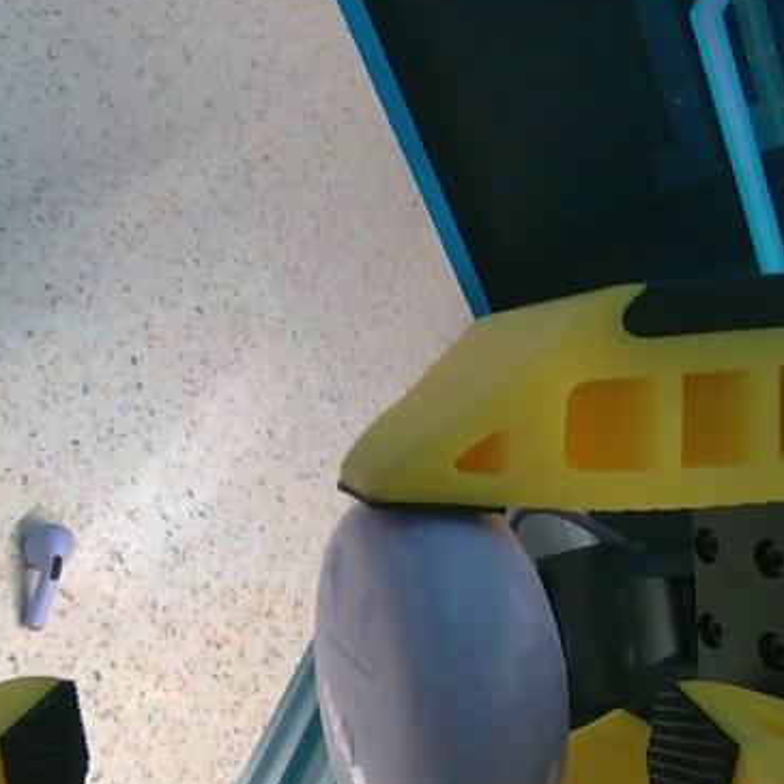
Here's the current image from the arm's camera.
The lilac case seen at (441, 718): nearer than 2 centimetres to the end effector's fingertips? Yes.
